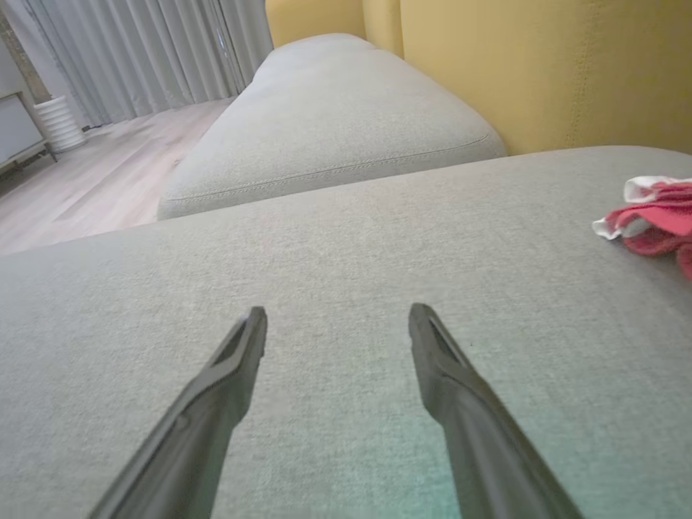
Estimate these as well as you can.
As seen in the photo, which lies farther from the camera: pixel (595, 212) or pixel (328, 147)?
Pixel (328, 147)
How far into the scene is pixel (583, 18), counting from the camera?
About 42.0 cm
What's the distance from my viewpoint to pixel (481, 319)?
About 17.8 cm
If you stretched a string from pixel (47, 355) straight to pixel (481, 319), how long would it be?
About 25.2 cm
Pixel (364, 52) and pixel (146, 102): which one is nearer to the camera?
Pixel (364, 52)
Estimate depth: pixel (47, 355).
About 20.2 cm
